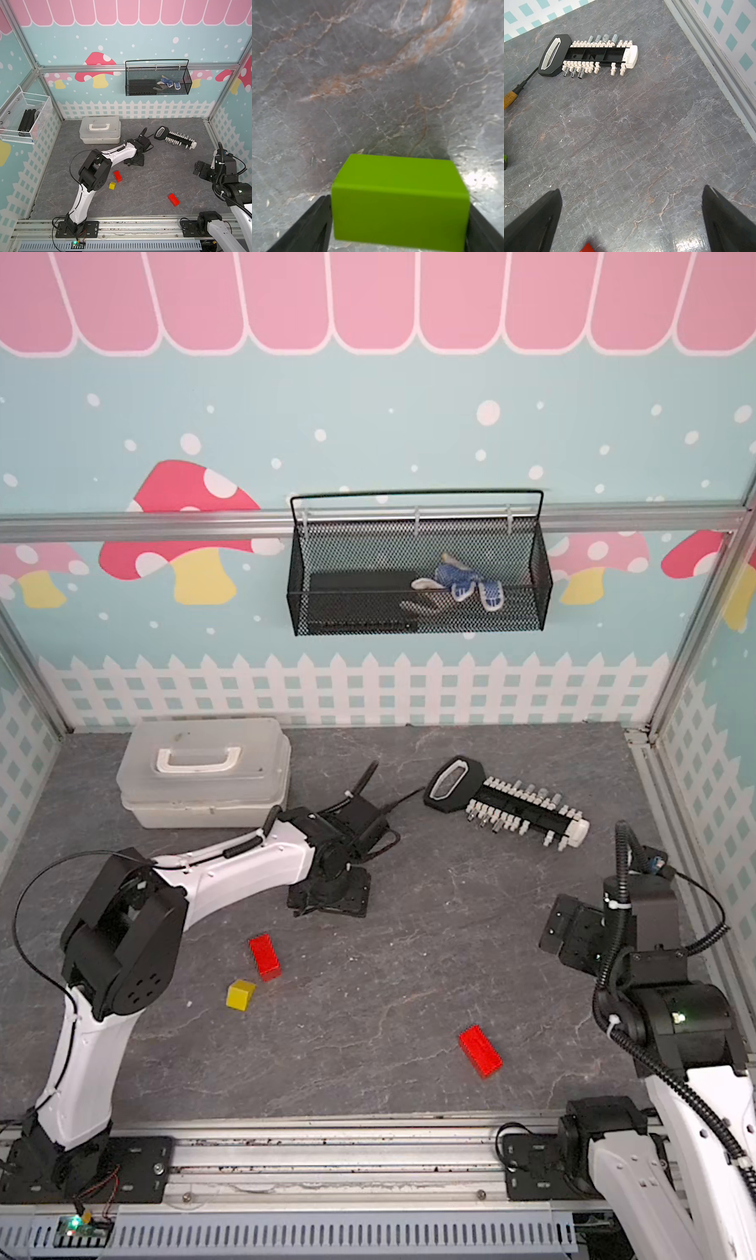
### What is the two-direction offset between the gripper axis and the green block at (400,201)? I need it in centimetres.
Right by 0.5 cm, then up by 2.1 cm

